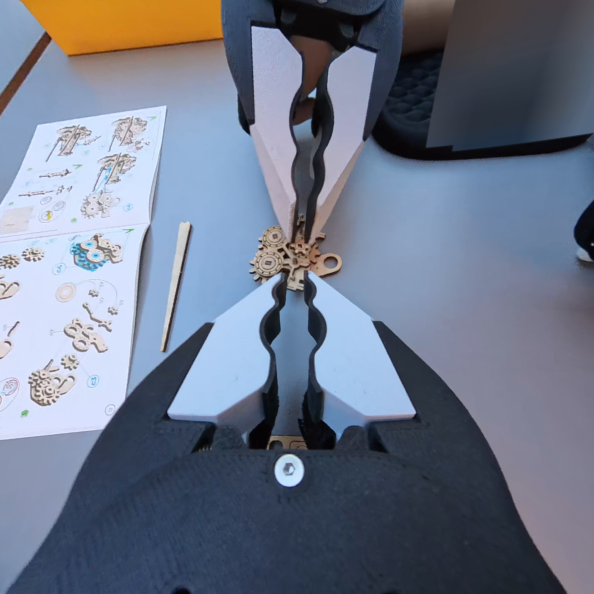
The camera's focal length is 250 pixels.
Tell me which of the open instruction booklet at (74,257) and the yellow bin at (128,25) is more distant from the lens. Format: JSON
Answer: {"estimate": "yellow bin"}
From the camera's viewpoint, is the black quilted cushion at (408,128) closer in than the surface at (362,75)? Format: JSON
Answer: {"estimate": false}
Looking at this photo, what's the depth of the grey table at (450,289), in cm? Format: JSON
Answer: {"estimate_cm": 17}
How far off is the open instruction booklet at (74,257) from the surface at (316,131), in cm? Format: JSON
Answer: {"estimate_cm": 20}
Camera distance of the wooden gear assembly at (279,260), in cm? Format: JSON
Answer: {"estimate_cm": 17}
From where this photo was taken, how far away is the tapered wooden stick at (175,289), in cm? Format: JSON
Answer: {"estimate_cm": 18}
